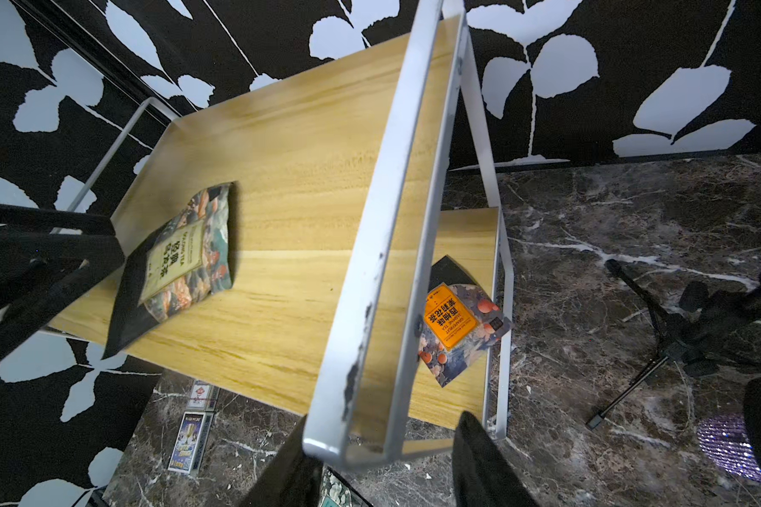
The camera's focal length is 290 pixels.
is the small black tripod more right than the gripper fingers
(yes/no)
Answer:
yes
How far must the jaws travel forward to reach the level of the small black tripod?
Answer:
roughly 13.5 cm
